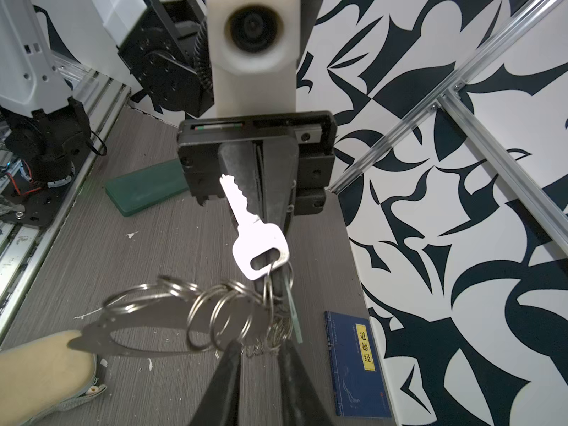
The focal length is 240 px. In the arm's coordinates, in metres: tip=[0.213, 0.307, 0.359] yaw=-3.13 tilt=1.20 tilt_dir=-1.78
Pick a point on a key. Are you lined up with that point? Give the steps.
Key: at (259, 244)
Going straight down, the gripper lands at: (134, 403)
Error right in the image: about -0.007 m, ignoring height (the point only appears right of the landing spot because of the viewpoint)
Error up in the image: about 0.039 m
Image right, in the arm's axes = (cos(yaw), sin(yaw)) = (cos(-3.13), sin(-3.13)) = (-1.000, -0.012)
Image up, in the arm's axes = (-sin(yaw), cos(yaw)) = (0.012, -1.000)
Move = error right * image right + error up * image up = -0.007 * (-1.000, -0.012) + 0.039 * (0.012, -1.000) = (0.007, -0.039) m
New position = tip + move = (0.213, 0.307) + (0.007, -0.039) = (0.220, 0.268) m
Length of the move = sqrt(0.007^2 + (-0.039)^2) = 0.040 m
Lined up (within 0.02 m)? 0.040 >= 0.02, so no
